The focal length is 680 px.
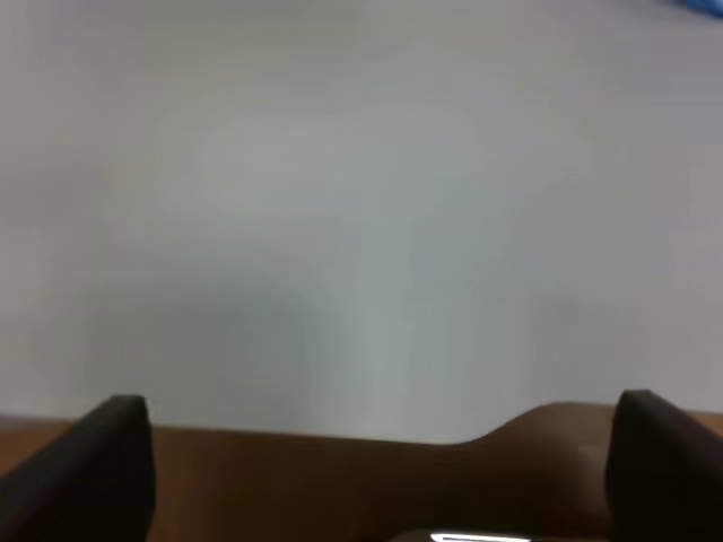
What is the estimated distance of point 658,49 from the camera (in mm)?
387

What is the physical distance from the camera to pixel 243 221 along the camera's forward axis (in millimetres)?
358

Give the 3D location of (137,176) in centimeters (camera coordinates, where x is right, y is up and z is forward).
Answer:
(-11.9, 5.1, 35.6)

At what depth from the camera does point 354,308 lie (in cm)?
35.3

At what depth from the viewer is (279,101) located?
36.7 cm

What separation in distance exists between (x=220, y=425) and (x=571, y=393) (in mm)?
178

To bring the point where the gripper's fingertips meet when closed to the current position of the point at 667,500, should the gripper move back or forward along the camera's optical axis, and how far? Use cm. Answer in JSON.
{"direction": "back", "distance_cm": 2.9}

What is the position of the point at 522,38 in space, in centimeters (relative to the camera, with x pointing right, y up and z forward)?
(8.5, 13.1, 38.1)

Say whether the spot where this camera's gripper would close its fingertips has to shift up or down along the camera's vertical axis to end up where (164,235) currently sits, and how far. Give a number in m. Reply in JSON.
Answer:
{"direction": "up", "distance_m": 0.051}

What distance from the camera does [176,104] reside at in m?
0.363

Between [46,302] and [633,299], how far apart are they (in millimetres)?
301

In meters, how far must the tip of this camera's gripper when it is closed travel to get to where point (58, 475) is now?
0.055

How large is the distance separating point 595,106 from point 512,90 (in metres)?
0.047

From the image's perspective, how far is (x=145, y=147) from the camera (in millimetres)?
358

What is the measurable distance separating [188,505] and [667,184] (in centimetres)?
30.0

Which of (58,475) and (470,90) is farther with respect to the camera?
(470,90)

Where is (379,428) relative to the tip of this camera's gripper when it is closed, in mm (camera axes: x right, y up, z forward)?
(2, -47, 221)

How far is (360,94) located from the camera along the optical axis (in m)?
0.371

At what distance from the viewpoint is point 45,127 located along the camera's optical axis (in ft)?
1.169

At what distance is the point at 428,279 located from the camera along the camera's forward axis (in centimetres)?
35.8

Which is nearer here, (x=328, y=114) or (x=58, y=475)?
(x=58, y=475)

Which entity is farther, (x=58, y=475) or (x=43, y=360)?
(x=43, y=360)

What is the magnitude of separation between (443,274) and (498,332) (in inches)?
1.62

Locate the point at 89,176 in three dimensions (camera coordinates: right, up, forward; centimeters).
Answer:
(-14.2, 5.1, 35.4)

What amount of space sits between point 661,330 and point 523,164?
11.3cm
